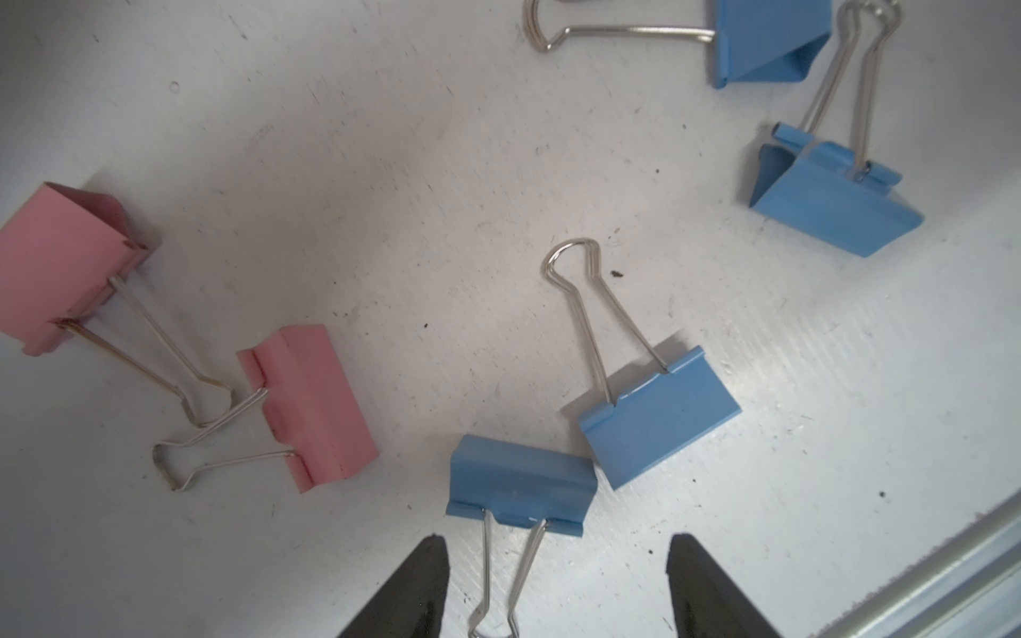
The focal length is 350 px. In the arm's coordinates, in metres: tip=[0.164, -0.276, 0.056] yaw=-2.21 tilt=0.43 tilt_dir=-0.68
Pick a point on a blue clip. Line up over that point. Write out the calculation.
Blue clip: pixel (522, 485)
Where the gripper would land: (540, 494)
Error right in the picture ~ -0.006 m
Error up in the picture ~ 0.003 m
Picture right, in the arm's axes = (cos(yaw), sin(yaw)) = (cos(-2.21), sin(-2.21)) = (-0.597, -0.803)
Picture up, in the arm's axes = (-sin(yaw), cos(yaw)) = (0.803, -0.597)
Move = error right * picture right + error up * picture up = -0.006 * (-0.597, -0.803) + 0.003 * (0.803, -0.597) = (0.006, 0.003) m
Target = tip + move = (0.164, -0.276) + (0.006, 0.003) = (0.170, -0.273) m
Distance to move = sqrt(0.006**2 + 0.003**2) = 0.007 m
Lined up before the move (within 0.02 m)? 0.007 < 0.02, so yes
